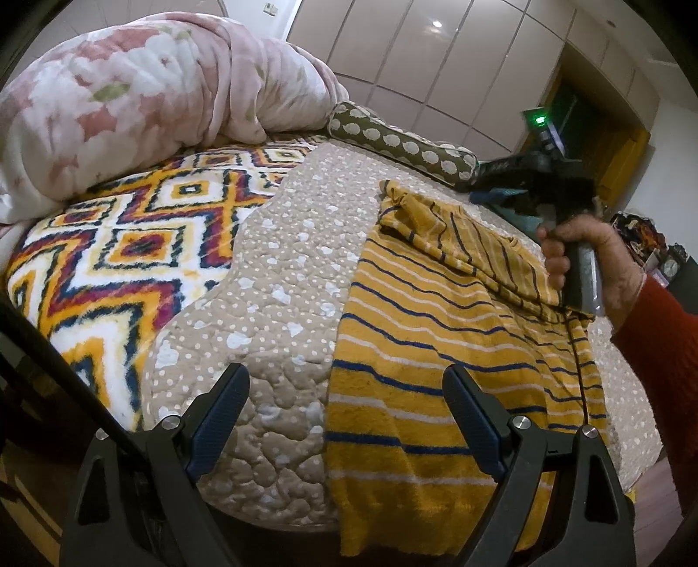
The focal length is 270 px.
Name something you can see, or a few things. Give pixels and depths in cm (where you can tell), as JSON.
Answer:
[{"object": "beige dotted quilt", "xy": [279, 279], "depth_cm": 20.6}, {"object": "zigzag-patterned blanket", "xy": [108, 244]}, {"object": "pink floral duvet", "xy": [144, 96]}]

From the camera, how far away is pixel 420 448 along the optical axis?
132 mm

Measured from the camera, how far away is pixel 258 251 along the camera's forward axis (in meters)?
0.220

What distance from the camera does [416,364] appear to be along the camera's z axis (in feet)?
0.575

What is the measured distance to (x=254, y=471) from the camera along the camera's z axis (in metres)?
0.108

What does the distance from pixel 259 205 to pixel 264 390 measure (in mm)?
227

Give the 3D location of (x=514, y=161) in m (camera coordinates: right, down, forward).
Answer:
(0.163, -0.128, 0.199)

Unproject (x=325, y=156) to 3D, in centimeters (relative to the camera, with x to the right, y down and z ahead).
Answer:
(-4.4, -27.7, 49.3)

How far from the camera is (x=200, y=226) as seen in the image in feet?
0.761

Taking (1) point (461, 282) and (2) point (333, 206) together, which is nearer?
(1) point (461, 282)

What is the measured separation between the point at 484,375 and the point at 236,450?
18.5cm

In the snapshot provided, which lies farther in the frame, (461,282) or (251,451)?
(461,282)

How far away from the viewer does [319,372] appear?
0.152 meters

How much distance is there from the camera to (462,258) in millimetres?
304

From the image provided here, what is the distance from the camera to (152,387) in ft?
0.355

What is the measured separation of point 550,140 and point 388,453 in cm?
29.4

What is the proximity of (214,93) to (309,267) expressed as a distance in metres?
0.341

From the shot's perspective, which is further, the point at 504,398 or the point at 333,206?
the point at 333,206
